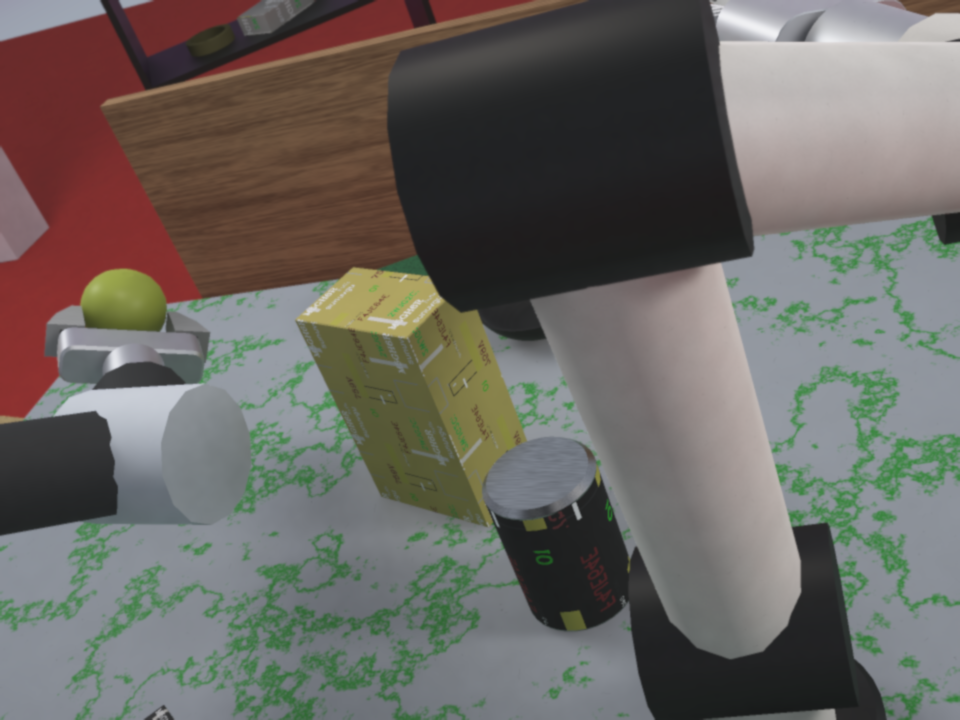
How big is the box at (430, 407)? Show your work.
True span ≈ 21.0 cm
Edges: (363, 269), (488, 525)
Span in pixels = √((488 − 363)² + (525 − 269)²) = 285 px
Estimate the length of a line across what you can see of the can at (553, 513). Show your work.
True span ≈ 12.6 cm
Edges: (524, 443), (600, 624)
Span in pixels = √((600 − 524)² + (624 − 443)²) = 196 px
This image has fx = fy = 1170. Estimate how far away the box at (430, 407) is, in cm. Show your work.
Distance from the camera = focal length × true span / span in pixels = 1170 × 21.0 / 285 = 86.2 cm
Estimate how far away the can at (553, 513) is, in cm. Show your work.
Distance from the camera = focal length × true span / span in pixels = 1170 × 12.6 / 196 = 75.2 cm
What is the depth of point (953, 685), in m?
0.645
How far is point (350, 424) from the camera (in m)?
0.893
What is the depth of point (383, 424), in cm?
86.4
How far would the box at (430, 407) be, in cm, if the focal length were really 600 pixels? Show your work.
Distance from the camera = focal length × true span / span in pixels = 600 × 21.0 / 285 = 44.2 cm
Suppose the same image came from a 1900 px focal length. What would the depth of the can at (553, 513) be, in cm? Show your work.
Distance from the camera = focal length × true span / span in pixels = 1900 × 12.6 / 196 = 122.1 cm
